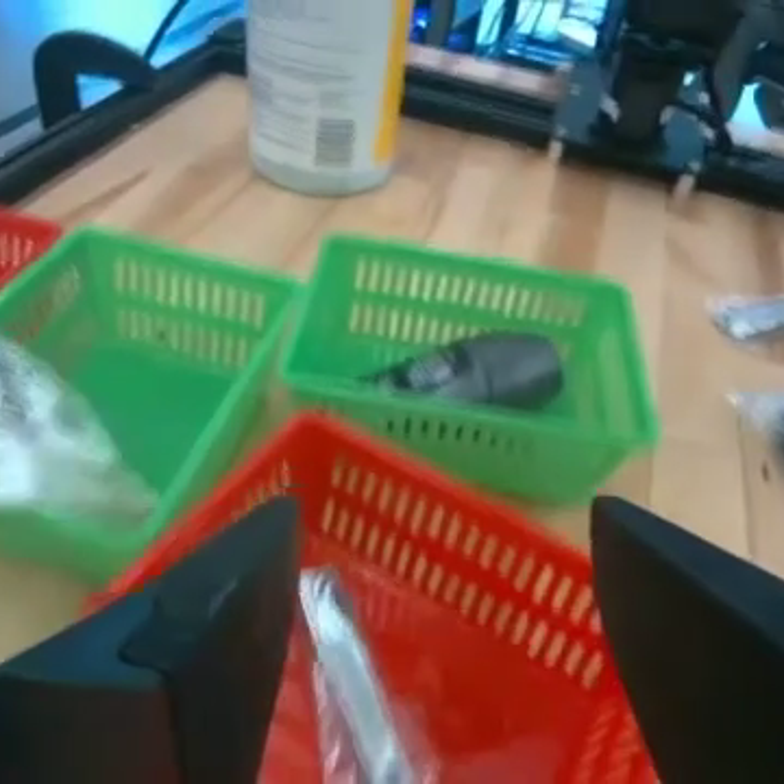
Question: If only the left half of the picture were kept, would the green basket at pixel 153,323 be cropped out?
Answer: No.

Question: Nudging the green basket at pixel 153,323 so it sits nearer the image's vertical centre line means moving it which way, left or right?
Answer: Right.

